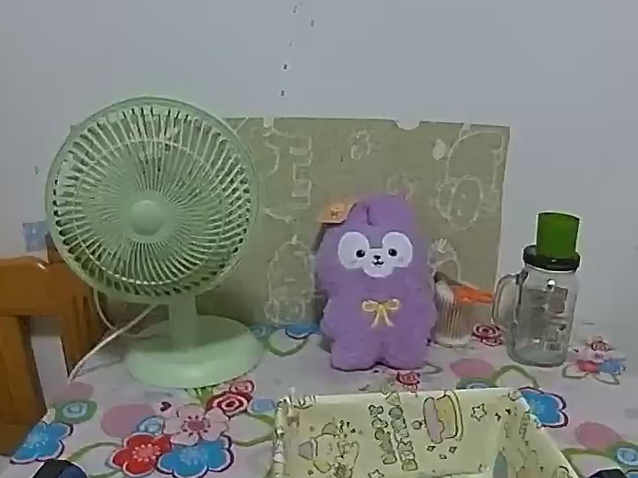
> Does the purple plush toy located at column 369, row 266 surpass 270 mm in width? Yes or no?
no
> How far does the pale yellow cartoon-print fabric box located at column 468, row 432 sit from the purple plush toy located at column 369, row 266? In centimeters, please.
approx 28.5 cm
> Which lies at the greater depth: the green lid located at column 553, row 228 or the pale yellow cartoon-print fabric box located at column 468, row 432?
I'd go with the green lid.
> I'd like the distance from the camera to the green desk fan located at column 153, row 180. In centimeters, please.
The green desk fan located at column 153, row 180 sits about 52.7 cm away.
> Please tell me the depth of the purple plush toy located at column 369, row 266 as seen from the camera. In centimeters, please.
About 69.8 cm.
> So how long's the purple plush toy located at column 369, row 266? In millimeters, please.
It's 213 mm long.
